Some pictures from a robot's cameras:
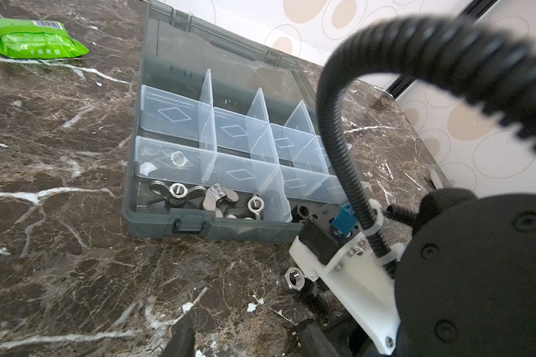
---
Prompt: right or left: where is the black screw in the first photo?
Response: right

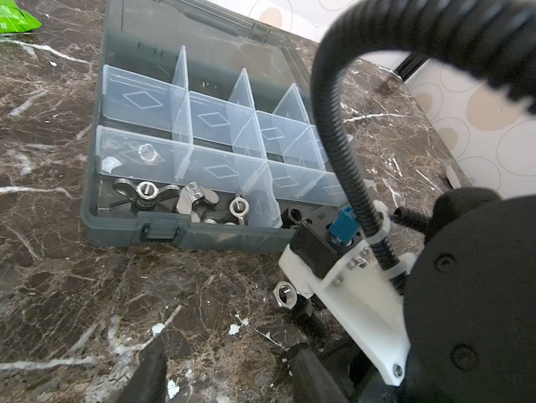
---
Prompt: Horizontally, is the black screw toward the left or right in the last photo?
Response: right

